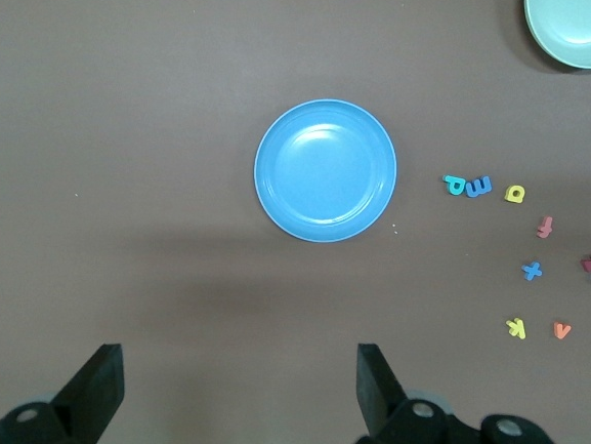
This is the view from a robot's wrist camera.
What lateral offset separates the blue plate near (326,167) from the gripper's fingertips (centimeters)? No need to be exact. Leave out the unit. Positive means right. 9
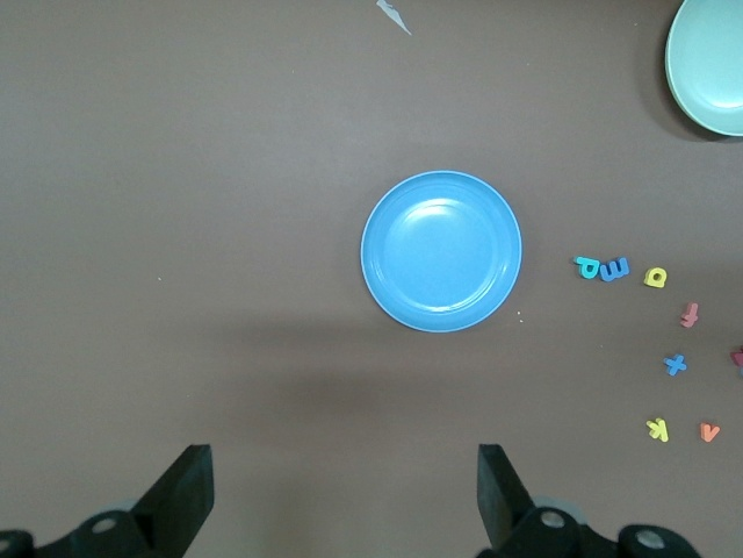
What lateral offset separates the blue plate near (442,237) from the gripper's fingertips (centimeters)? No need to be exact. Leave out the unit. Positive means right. 9
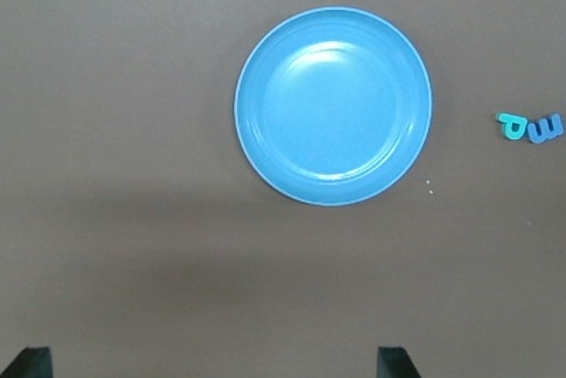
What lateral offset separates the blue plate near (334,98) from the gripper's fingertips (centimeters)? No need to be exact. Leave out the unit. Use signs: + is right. 9
